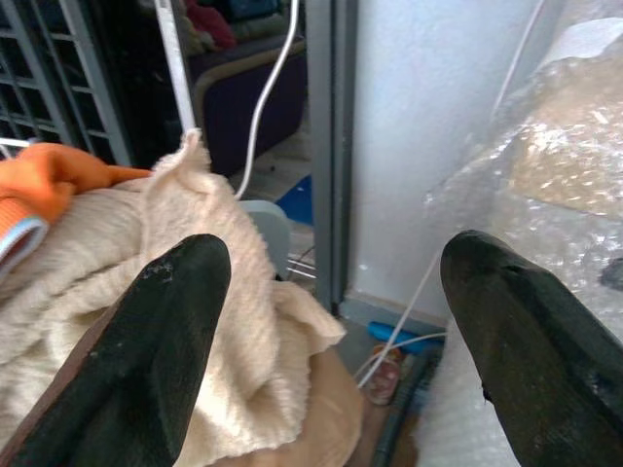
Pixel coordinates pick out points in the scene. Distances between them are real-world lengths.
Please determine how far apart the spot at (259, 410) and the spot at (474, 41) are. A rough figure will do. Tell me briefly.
~664mm
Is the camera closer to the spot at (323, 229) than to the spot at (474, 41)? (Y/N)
N
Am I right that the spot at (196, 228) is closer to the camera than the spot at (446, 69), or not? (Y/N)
Y
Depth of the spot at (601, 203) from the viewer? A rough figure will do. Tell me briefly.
Roughly 173mm from the viewpoint.
